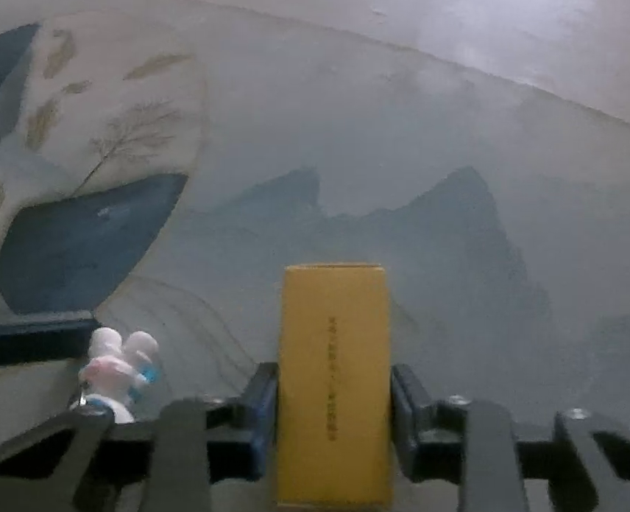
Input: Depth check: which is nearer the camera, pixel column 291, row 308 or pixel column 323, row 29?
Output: Pixel column 291, row 308.
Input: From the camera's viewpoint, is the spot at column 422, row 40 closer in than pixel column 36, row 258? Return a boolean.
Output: False
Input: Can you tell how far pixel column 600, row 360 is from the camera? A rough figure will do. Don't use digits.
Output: Sixteen centimetres.
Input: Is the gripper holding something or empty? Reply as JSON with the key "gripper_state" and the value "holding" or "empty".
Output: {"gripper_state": "holding"}
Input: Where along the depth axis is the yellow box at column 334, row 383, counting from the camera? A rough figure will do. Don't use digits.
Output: Twelve centimetres.
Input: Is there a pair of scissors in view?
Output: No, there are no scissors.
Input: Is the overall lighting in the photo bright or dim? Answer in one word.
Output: Dim
